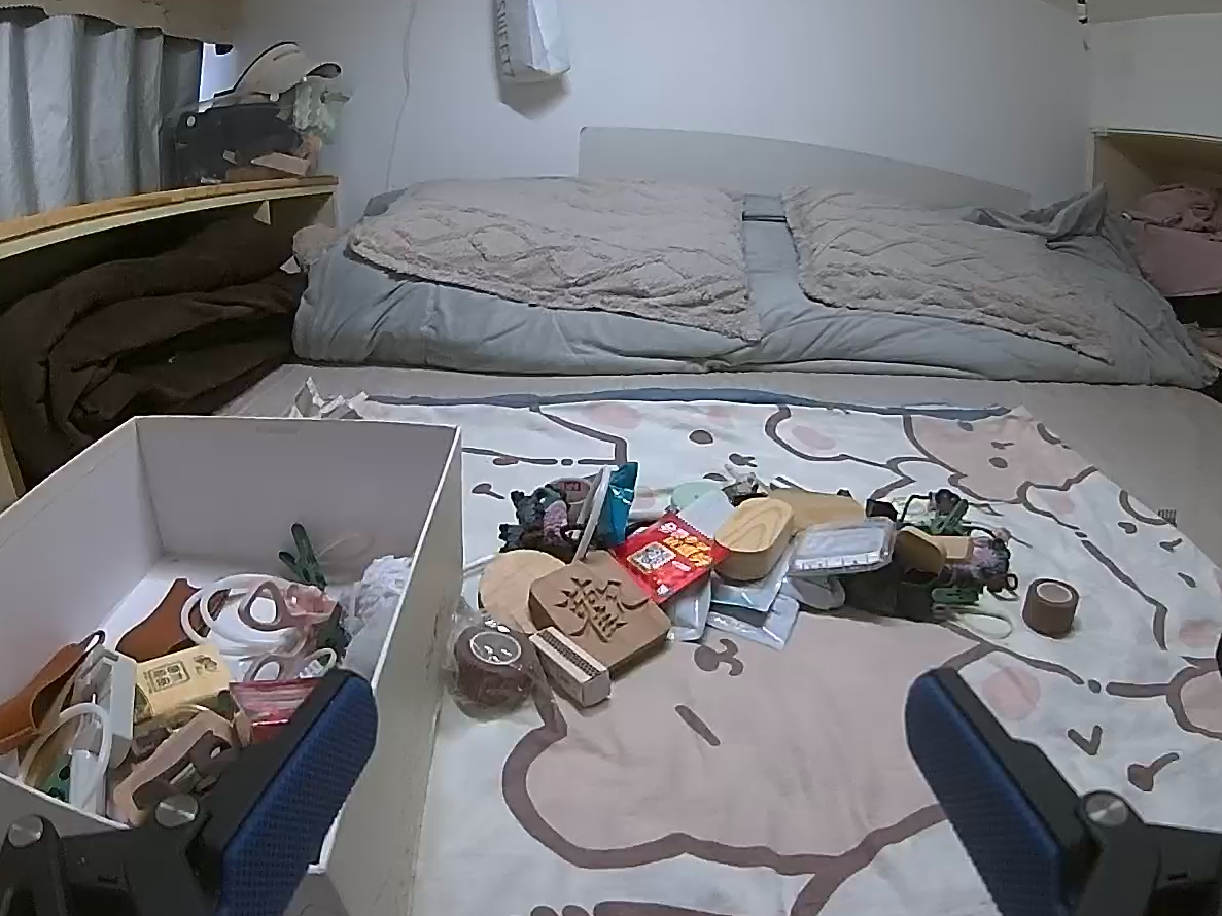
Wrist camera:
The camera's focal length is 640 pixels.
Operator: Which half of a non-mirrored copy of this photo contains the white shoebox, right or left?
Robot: left
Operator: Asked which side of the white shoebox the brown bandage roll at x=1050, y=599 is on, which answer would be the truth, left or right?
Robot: right
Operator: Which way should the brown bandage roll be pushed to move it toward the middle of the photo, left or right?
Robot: left
